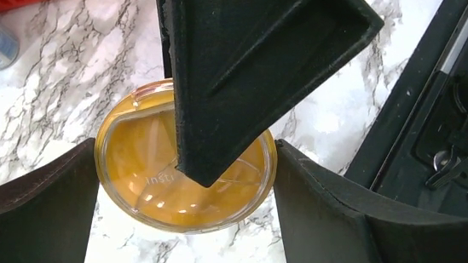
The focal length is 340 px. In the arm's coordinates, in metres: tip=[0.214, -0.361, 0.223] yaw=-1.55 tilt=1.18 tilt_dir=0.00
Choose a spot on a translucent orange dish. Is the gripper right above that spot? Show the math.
Translucent orange dish: at (135, 144)
Going straight down, the gripper lands at: (187, 148)
Error right in the image: about -0.022 m
Error up in the image: about -0.001 m
Image right, in the arm's axes = (cos(yaw), sin(yaw)) = (cos(-1.55), sin(-1.55)) = (0.021, -1.000)
Image up, in the arm's axes = (-sin(yaw), cos(yaw)) = (1.000, 0.021)
Move = error right * image right + error up * image up = -0.022 * (0.021, -1.000) + (-0.001) * (1.000, 0.021) = (-0.001, 0.022) m
New position = tip + move = (0.214, -0.361) + (-0.001, 0.022) = (0.213, -0.339) m
Distance to move = sqrt((-0.001)^2 + 0.022^2) = 0.022 m
Lined up (within 0.02 m)? 0.022 >= 0.02, so no
